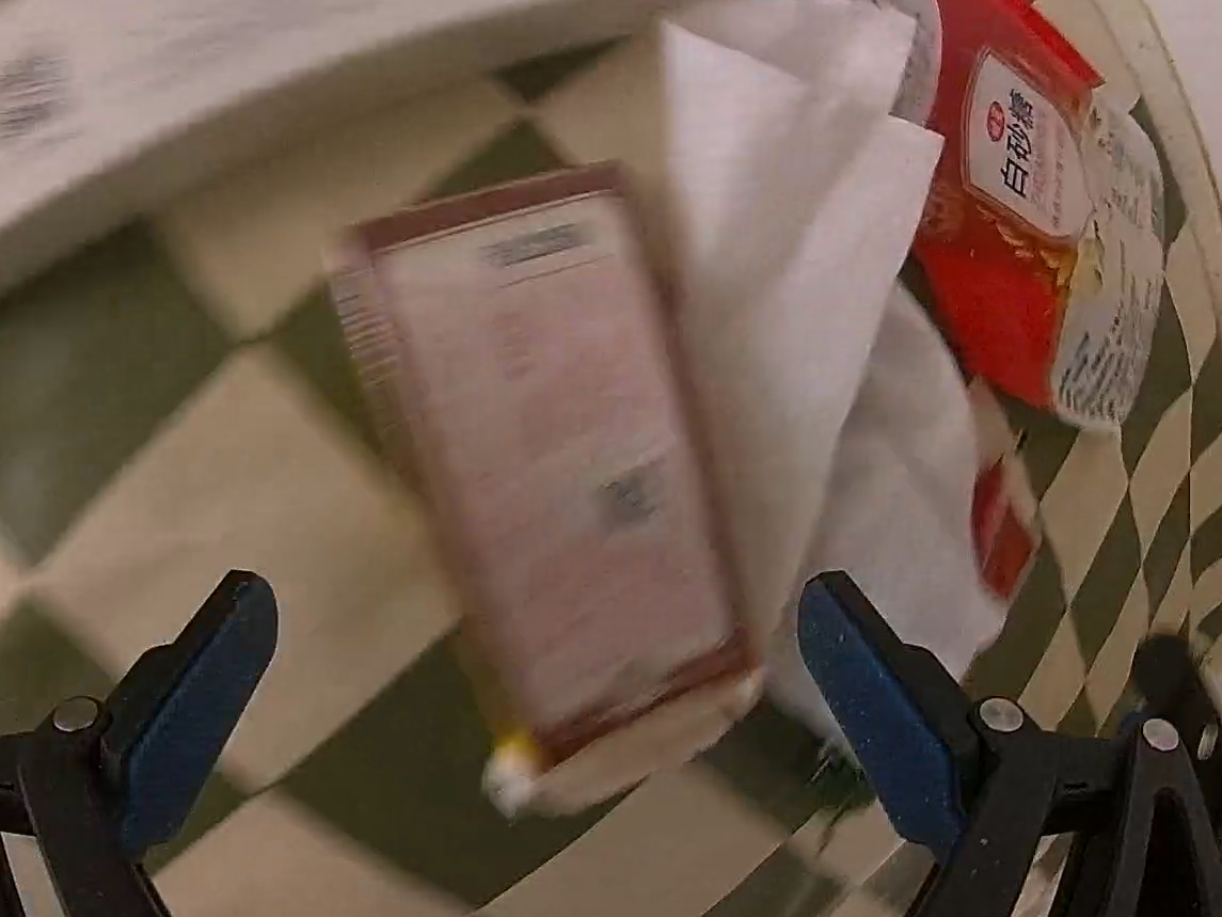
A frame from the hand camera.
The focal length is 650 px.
I need the width of the pinkish carton at (552, 452). (in centimeters) roughly 5.4 cm
What depth does the camera see the long white box at (274, 35) at in centimeters? roughly 8.7 cm
Who's farther from the camera here, the pinkish carton at (552, 452) or the torn red-and-white food packet at (1020, 194)? the torn red-and-white food packet
